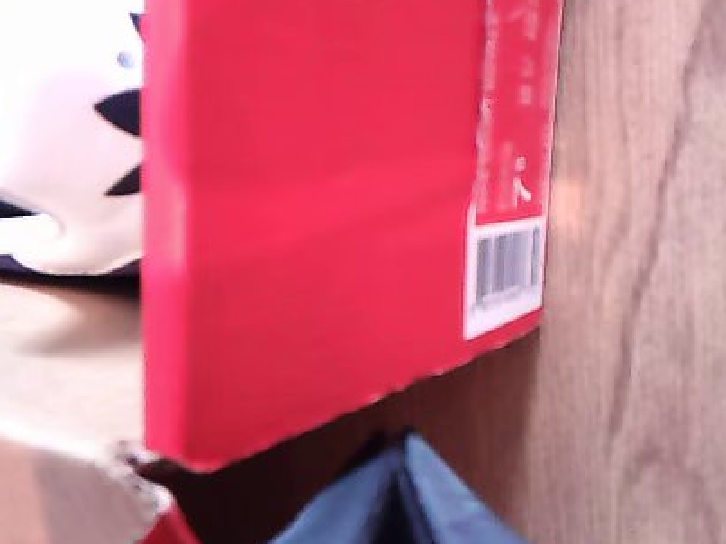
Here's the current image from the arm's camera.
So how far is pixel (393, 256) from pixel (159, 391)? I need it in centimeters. 4.1 cm
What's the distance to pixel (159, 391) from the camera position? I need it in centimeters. 8.2 cm
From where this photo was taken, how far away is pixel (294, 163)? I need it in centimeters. 9.2 cm
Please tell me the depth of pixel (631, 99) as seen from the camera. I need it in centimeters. 16.7 cm
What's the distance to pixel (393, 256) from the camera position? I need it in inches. 4.4 in
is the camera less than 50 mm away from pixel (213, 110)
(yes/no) no
